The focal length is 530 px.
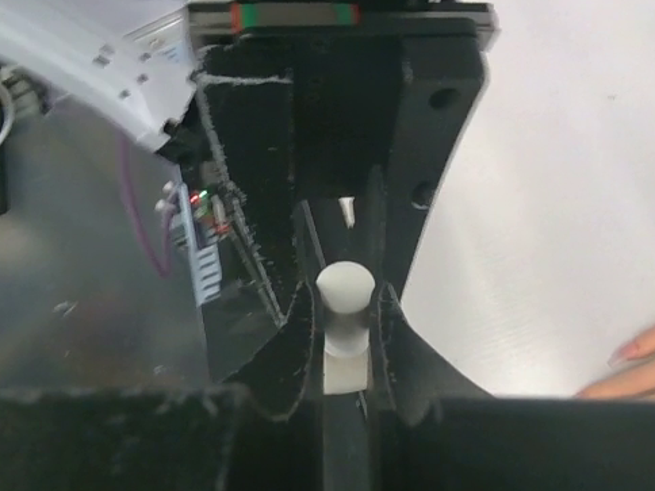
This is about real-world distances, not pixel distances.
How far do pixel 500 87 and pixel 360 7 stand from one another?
43.0 centimetres

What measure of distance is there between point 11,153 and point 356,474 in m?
0.590

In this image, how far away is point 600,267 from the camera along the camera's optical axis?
41.9cm

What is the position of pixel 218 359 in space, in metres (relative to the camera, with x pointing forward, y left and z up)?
(0.501, 0.101, -0.106)

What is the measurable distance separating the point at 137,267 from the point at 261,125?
0.481 meters

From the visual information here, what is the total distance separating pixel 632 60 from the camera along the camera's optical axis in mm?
476

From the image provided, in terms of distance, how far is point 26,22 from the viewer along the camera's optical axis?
0.357 m

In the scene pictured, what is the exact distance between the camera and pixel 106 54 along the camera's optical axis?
0.384m

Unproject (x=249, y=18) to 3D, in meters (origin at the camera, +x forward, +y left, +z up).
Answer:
(0.120, 0.018, 0.052)

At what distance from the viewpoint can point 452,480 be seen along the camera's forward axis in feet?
0.120

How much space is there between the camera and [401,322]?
0.110 m

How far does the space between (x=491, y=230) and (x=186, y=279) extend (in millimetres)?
304

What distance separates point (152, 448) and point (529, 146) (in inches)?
19.59

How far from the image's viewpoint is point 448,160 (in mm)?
143

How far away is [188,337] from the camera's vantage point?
518 mm

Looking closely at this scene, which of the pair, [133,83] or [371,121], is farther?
[133,83]

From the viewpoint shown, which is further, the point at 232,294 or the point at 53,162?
the point at 53,162

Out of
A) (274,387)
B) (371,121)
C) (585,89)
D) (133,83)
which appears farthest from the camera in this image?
(585,89)

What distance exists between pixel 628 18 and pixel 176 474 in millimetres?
601

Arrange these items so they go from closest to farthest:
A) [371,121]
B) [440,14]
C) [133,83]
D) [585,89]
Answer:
[440,14] < [371,121] < [133,83] < [585,89]

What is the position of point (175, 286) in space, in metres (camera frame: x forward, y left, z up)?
(0.544, 0.154, -0.041)

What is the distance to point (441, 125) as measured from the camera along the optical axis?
13.2 cm

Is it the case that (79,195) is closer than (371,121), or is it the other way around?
(371,121)
